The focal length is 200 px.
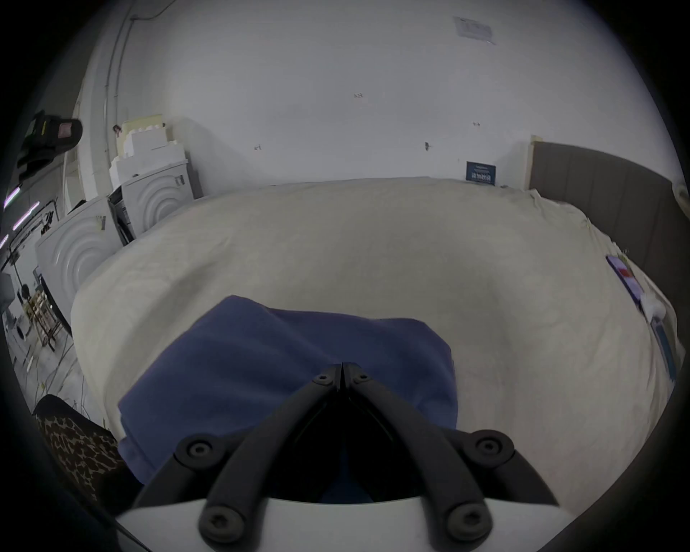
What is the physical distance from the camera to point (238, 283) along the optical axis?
0.857 feet

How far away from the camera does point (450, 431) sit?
5.3cm

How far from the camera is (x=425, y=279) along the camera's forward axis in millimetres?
238

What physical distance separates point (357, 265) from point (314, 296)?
0.257 feet

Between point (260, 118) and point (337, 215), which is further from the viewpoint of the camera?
point (260, 118)

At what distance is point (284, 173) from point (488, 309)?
4.054ft

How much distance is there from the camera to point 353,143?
3.049 feet

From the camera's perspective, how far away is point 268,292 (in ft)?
0.790

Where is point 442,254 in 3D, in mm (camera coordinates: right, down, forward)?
(143, -32, 277)

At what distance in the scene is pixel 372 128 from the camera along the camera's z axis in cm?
86.0

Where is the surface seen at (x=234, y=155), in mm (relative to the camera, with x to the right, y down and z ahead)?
(-742, -806, 1076)

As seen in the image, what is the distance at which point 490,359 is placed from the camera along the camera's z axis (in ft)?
0.464

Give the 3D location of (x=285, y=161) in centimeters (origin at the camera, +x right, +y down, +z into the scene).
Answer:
(-35.4, -68.1, 105.0)

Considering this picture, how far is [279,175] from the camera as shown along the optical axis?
1107 millimetres

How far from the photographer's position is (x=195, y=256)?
35.3 cm

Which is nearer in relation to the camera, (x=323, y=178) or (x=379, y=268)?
(x=379, y=268)

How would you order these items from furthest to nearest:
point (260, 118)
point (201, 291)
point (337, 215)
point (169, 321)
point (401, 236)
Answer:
point (260, 118) > point (337, 215) > point (401, 236) > point (201, 291) > point (169, 321)

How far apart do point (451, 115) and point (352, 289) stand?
109.0cm

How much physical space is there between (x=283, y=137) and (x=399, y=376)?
1.273m

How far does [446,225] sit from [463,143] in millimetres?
827

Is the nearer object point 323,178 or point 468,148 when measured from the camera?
point 468,148

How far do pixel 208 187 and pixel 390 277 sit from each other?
1.640m

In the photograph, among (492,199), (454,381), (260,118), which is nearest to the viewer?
(454,381)
